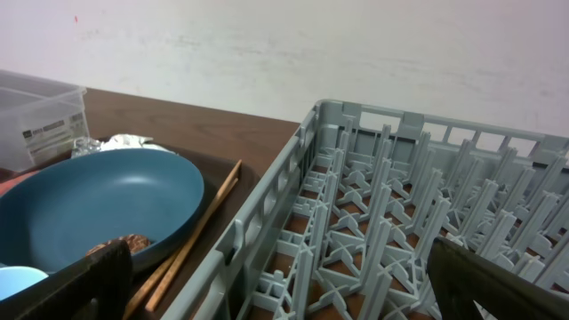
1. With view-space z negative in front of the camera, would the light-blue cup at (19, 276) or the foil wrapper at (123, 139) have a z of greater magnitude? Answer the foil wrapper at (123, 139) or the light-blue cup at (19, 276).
the foil wrapper
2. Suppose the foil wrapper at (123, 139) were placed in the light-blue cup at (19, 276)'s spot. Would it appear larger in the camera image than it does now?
yes
